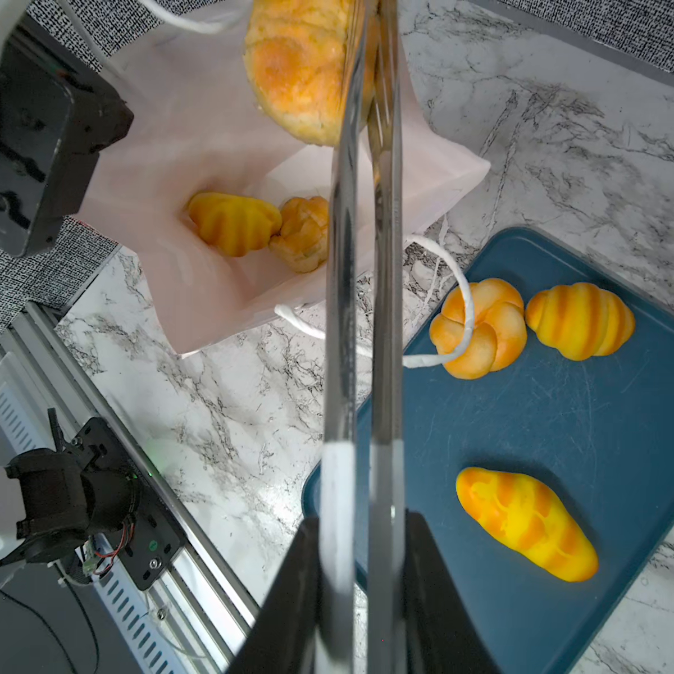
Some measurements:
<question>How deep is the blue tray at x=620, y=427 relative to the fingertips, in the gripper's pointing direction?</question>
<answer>Ignoring sideways offset, the blue tray is ahead of the fingertips along the gripper's axis by 8.7 in.</answer>
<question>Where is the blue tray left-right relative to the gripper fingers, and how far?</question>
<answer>Compared with the fingertips, the blue tray sits off to the side by 9.8 in right.</answer>
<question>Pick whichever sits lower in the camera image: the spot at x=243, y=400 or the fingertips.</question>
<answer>The fingertips are lower in the camera image.</answer>
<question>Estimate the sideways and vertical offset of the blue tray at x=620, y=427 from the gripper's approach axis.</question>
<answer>The in-plane displacement from the gripper axis to the blue tray at x=620, y=427 amounts to 9.8 in right and 6.0 in down.</answer>
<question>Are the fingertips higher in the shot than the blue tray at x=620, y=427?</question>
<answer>No.</answer>
